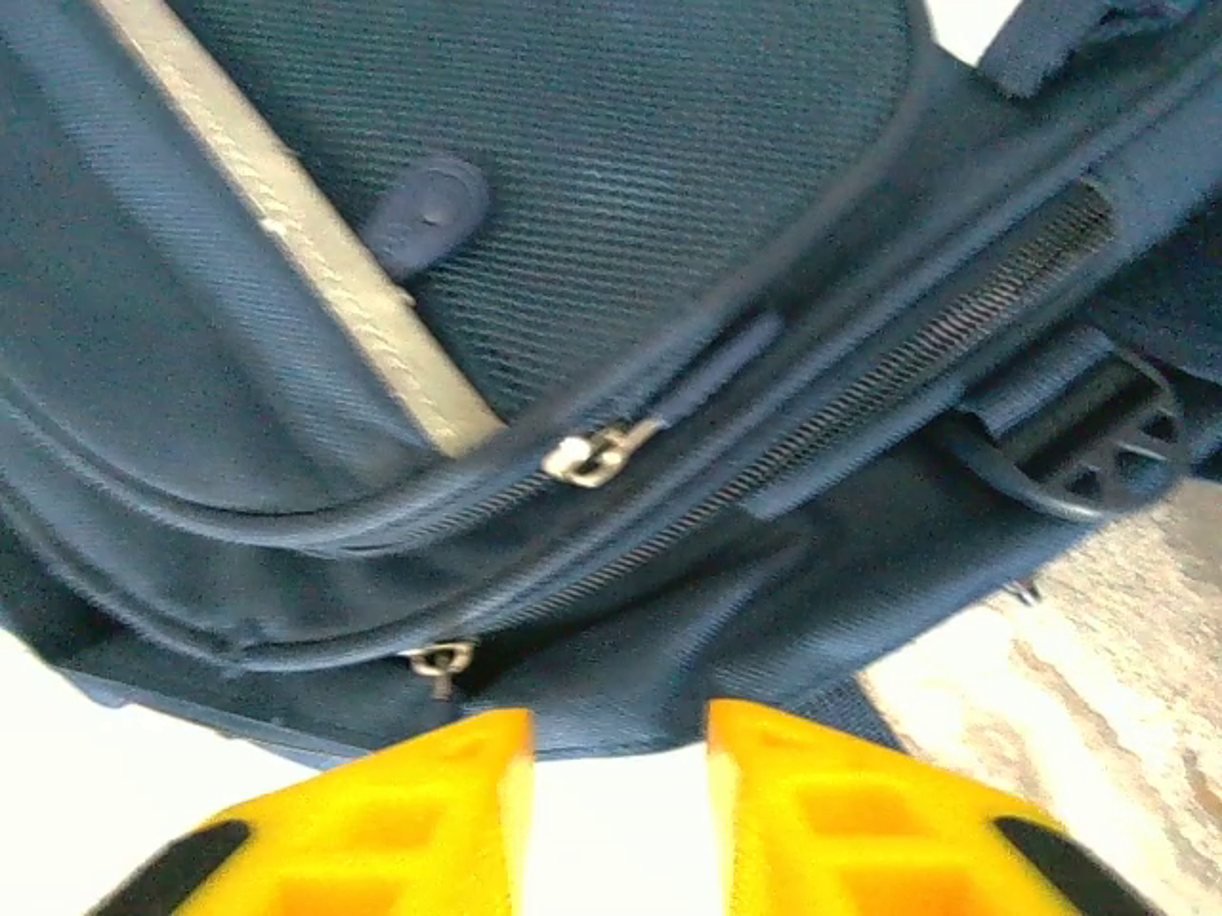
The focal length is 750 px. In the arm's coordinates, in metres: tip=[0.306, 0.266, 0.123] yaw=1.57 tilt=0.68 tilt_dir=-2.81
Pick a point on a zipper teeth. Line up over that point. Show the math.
Zipper teeth: at (1075, 233)
Spot straight below the gripper: (674, 704)
Gap right in the image ~ 0.065 m
Gap up in the image ~ 0.068 m
Image right, in the arm's axes = (cos(yaw), sin(yaw)) = (cos(1.57), sin(1.57)) = (0.001, 1.000)
Image up, in the arm's axes = (-sin(yaw), cos(yaw)) = (-1.000, 0.001)
Move = gap right * image right + gap up * image up = 0.065 * (0.001, 1.000) + 0.068 * (-1.000, 0.001) = (-0.068, 0.065) m
Goal = tip + move = (0.306, 0.266) + (-0.068, 0.065) = (0.238, 0.331) m
Distance to move = sqrt((-0.068)**2 + 0.065**2) = 0.094 m
Already lined up (within 0.02 m)? 0.094 >= 0.02, so no
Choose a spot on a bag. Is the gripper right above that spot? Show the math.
Bag: at (520, 329)
Spot straight below the gripper: (674, 704)
Gap right in the image ~ -0.016 m
Gap up in the image ~ 0.058 m
Image right, in the arm's axes = (cos(yaw), sin(yaw)) = (cos(1.57), sin(1.57)) = (0.001, 1.000)
Image up, in the arm's axes = (-sin(yaw), cos(yaw)) = (-1.000, 0.001)
Move = gap right * image right + gap up * image up = -0.016 * (0.001, 1.000) + 0.058 * (-1.000, 0.001) = (-0.058, -0.016) m
Goal = tip + move = (0.306, 0.266) + (-0.058, -0.016) = (0.248, 0.250) m
Distance to move = sqrt((-0.058)**2 + (-0.016)**2) = 0.060 m
Lined up (within 0.02 m)? 0.060 >= 0.02, so no
